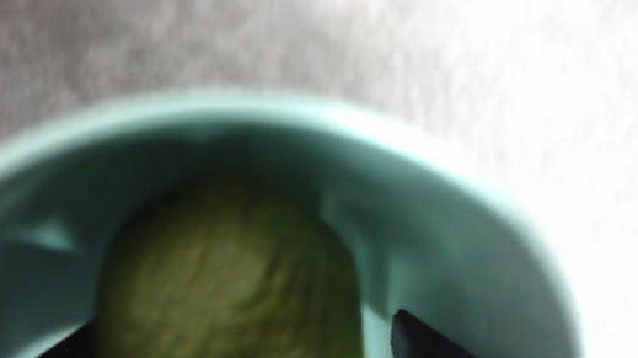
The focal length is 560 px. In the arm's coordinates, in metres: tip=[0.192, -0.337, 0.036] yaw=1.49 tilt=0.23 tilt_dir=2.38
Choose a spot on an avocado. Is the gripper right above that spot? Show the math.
Avocado: at (232, 330)
Spot straight below the gripper: (258, 329)
Offset right in the picture ≈ -0.009 m
Offset up in the picture ≈ 0.014 m
Picture right, in the arm's axes = (cos(yaw), sin(yaw)) = (cos(1.49), sin(1.49)) = (0.081, 0.997)
Picture up, in the arm's axes = (-sin(yaw), cos(yaw)) = (-0.997, 0.081)
Move = offset right * picture right + offset up * picture up = -0.009 * (0.081, 0.997) + 0.014 * (-0.997, 0.081) = (-0.015, -0.008) m
New position = tip + move = (0.192, -0.337) + (-0.015, -0.008) = (0.177, -0.345) m
Length of the move = sqrt((-0.015)^2 + (-0.008)^2) = 0.017 m
Lined up (within 0.02 m)? 0.017 < 0.02, so yes
